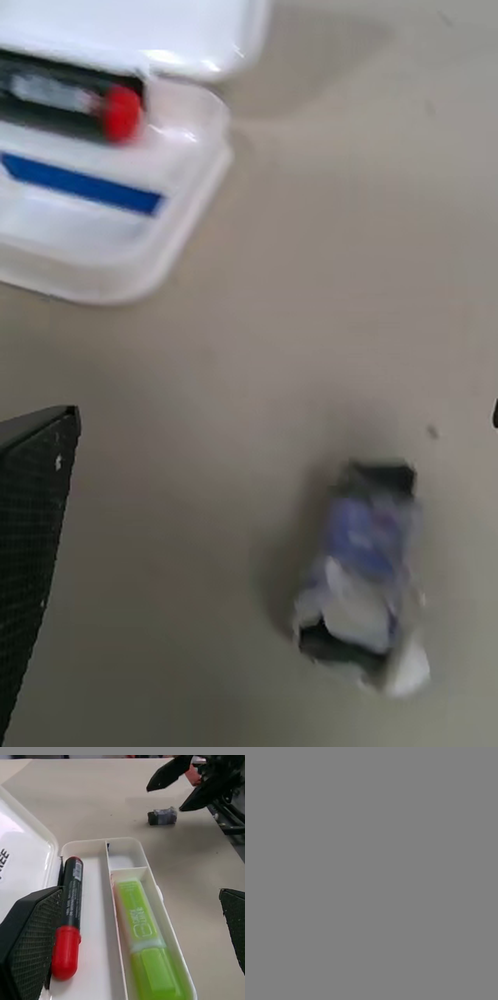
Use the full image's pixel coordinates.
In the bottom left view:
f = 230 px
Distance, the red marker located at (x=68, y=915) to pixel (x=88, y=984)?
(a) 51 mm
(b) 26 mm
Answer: (a)
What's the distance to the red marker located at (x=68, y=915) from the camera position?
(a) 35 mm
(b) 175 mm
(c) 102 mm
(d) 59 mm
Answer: (b)
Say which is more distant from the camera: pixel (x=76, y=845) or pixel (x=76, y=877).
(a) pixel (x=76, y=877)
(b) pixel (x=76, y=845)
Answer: (b)
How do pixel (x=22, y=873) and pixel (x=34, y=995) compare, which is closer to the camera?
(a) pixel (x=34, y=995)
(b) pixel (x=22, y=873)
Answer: (a)
